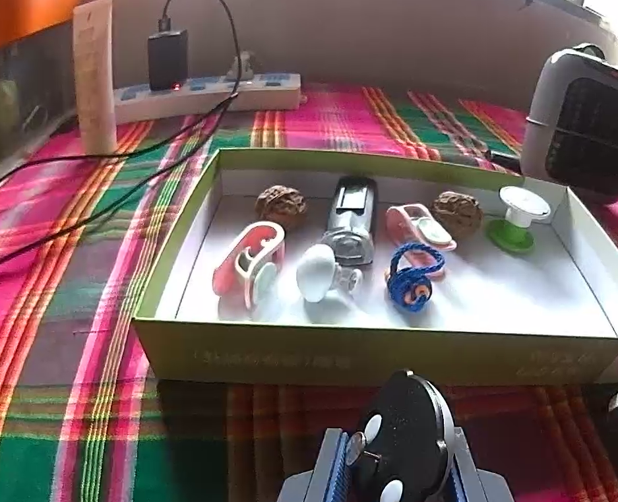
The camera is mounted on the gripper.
the spot at pixel (198, 222) vs the spot at pixel (126, 429) nearer:
the spot at pixel (126, 429)
spatial distance the spot at pixel (223, 249) to the spot at pixel (527, 92):
60.7 centimeters
the spot at pixel (527, 92) range from camera:
58.3 centimeters
closer to viewer the spot at pixel (405, 61) vs the spot at pixel (216, 310):
the spot at pixel (216, 310)
closer to camera (the spot at pixel (227, 325) vs the spot at pixel (223, 249)):
the spot at pixel (227, 325)
dist the spot at pixel (405, 61) to the spot at pixel (126, 429):
58.5 centimeters
